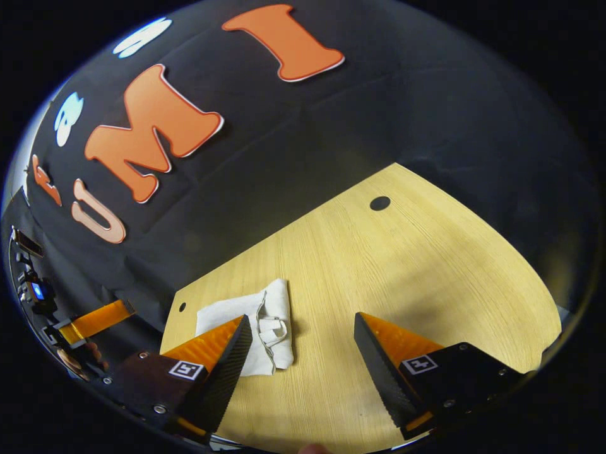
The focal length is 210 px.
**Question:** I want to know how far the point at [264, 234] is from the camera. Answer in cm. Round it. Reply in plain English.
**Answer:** It's about 62 centimeters away.

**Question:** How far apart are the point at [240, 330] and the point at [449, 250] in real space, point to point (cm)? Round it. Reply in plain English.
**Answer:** Just about 34 centimeters.

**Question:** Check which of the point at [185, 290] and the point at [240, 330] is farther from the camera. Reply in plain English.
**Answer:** My answer is the point at [185, 290].

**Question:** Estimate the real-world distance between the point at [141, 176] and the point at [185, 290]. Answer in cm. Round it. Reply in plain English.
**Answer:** The distance is about 62 centimeters.

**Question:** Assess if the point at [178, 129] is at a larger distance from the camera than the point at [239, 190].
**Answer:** no

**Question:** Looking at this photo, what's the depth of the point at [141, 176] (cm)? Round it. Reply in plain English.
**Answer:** Around 39 centimeters.

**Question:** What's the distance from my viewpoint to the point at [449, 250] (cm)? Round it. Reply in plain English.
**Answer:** I'd say 28 centimeters.

